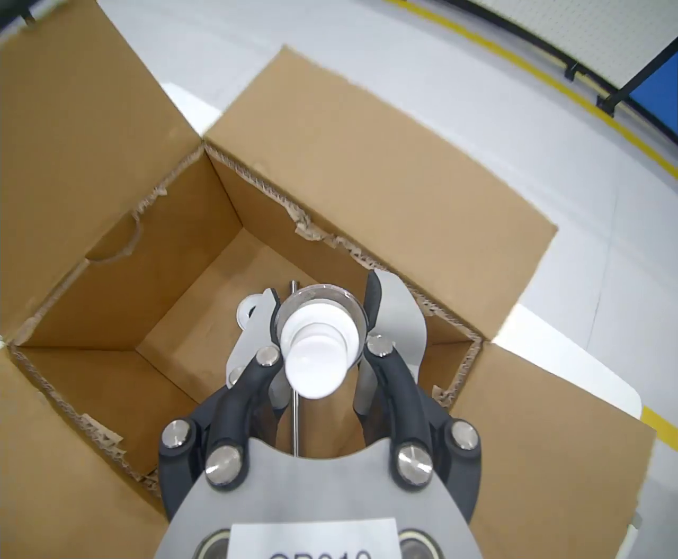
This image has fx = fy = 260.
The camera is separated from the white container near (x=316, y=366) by 0.08 meters.
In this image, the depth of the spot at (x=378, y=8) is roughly 1.42 meters.
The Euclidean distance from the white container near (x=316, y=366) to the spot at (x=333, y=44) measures 1.77 meters.
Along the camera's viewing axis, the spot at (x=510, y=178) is 1.18 meters out.
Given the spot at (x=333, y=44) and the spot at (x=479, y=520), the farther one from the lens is the spot at (x=333, y=44).
